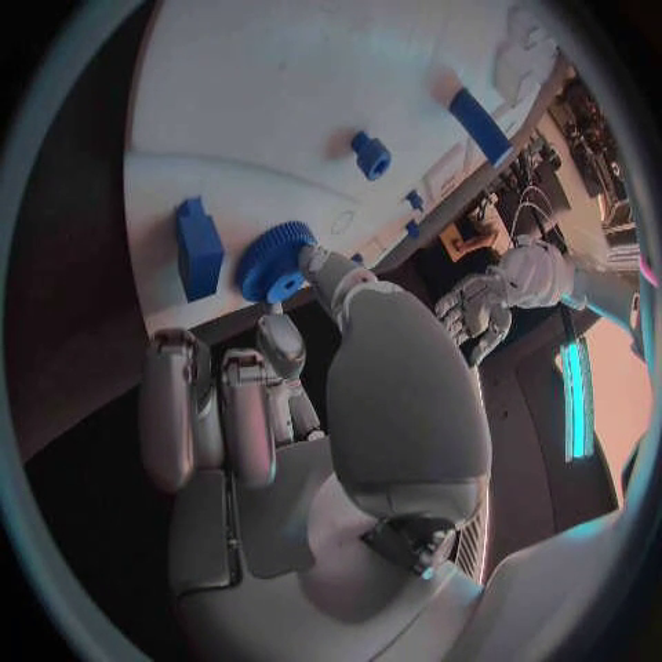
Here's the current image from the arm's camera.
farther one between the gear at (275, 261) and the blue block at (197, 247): gear
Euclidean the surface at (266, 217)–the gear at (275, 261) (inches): 1
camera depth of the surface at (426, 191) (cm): 20
